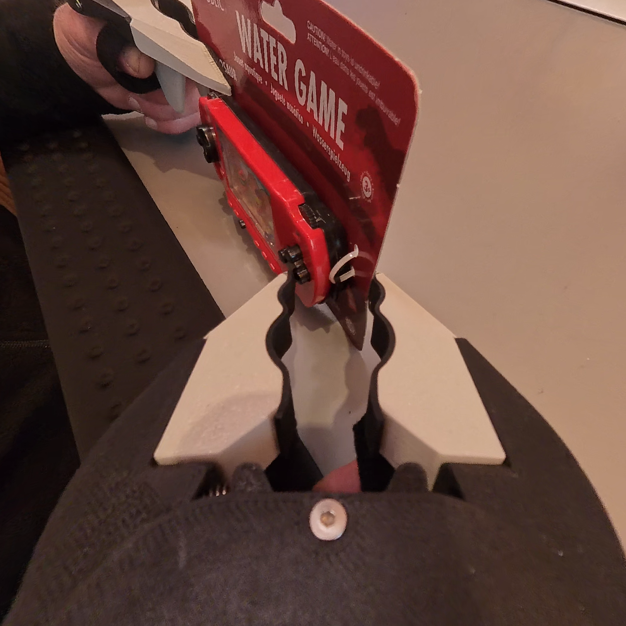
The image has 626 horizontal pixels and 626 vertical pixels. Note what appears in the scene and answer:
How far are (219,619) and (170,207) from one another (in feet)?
0.958

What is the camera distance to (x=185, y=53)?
0.189 metres

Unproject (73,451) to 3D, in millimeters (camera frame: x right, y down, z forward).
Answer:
(-187, 108, 265)

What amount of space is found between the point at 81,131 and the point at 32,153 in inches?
1.86

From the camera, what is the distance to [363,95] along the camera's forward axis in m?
0.090

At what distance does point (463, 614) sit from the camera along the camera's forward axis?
41mm

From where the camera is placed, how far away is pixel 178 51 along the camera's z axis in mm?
189

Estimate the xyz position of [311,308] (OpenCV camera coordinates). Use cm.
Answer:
(0.0, -0.4, 21.2)

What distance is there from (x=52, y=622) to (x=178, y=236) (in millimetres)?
251

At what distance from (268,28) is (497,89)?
26.7 cm

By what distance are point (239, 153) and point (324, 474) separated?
0.570ft

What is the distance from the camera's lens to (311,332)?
8.05 inches

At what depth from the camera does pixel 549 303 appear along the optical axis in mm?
185

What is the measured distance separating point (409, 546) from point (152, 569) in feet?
0.121

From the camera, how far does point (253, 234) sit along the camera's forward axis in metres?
0.201

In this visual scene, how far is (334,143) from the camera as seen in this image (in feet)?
0.374

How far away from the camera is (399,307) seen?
0.106 metres

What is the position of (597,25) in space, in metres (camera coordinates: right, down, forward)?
(0.300, -0.303, 0.298)
